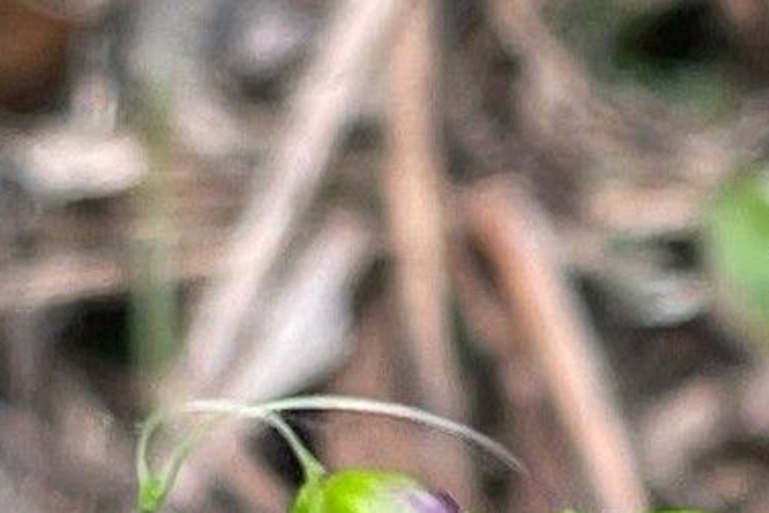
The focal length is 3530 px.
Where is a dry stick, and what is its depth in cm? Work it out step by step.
Pixel: (560, 338)
Opposite edges: (491, 180), (633, 509)
Span in pixels = sqrt((633 - 491)**2 + (509 - 180)**2) = 358 px
True span ~ 2.8 cm
Depth = focal length * true span / span in pixels = 3530 * 2.8 / 358 = 27.6 cm
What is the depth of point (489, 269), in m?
0.28
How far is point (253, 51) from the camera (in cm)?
29.9
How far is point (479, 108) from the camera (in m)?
0.30
